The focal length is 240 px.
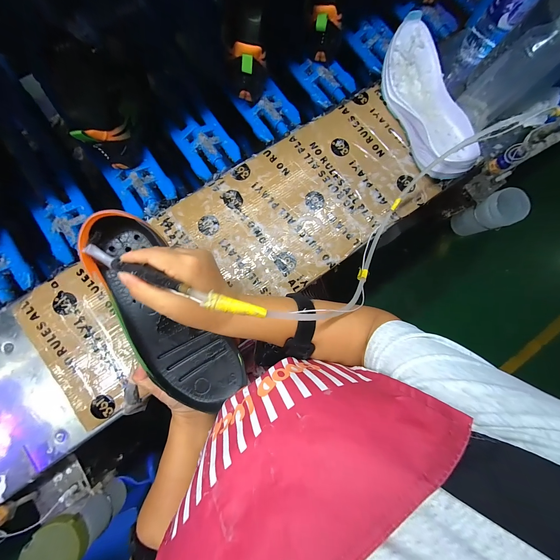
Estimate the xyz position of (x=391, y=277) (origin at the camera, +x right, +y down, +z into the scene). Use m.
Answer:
(0.598, -0.012, 1.282)

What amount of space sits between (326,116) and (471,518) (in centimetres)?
52.1

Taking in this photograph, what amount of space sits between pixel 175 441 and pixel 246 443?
0.559 feet

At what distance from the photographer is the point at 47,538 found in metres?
0.330

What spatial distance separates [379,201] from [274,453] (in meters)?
0.402

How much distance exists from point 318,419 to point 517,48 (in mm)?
541

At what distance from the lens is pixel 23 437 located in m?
0.355

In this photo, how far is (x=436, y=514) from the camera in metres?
0.127

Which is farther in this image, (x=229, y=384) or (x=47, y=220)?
(x=47, y=220)

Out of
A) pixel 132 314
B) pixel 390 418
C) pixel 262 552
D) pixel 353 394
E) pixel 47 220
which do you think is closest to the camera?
pixel 262 552

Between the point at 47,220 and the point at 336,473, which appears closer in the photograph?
the point at 336,473

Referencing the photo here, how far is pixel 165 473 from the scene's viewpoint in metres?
0.295

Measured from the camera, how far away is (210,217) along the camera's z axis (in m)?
0.398

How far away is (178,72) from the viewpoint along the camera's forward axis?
0.605m

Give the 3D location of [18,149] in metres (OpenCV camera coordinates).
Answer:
(-0.498, -0.248, 0.455)

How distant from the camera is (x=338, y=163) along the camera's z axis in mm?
423

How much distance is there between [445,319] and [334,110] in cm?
153.9

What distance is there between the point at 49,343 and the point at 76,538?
10.81 inches

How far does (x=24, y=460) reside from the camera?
34.7 centimetres

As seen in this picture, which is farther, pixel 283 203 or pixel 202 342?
pixel 283 203

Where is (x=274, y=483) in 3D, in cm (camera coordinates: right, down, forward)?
(-0.4, 14.0, 16.5)

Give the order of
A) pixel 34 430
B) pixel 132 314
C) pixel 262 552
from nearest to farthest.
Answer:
1. pixel 262 552
2. pixel 132 314
3. pixel 34 430

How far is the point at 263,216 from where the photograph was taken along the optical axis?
15.86 inches
